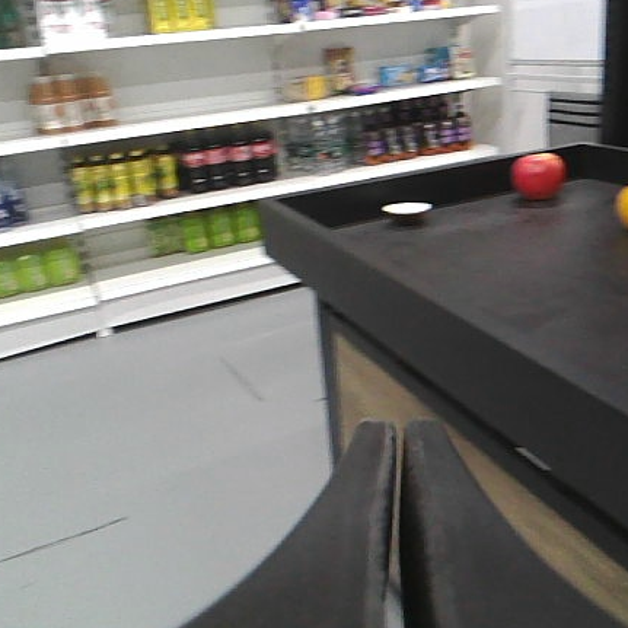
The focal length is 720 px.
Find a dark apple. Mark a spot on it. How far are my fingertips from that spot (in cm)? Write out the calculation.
Where the fingertips would meet: pixel (394, 475), depth ≈ 12.0 cm
Dark apple: pixel (538, 174), depth ≈ 132.5 cm
Forward = object depth - fingertip depth = 132.5 - 12.0 = 120.5 cm
Right of the fingertips ≈ 26.6 cm
Down from the fingertips ≈ -25.4 cm
Total distance = √(forward² + right² + down²) = √(120.5² + 26.6² + (-25.4)²) = 126.0 cm
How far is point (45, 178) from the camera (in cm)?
284.6
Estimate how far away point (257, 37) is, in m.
3.036
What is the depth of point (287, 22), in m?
2.945
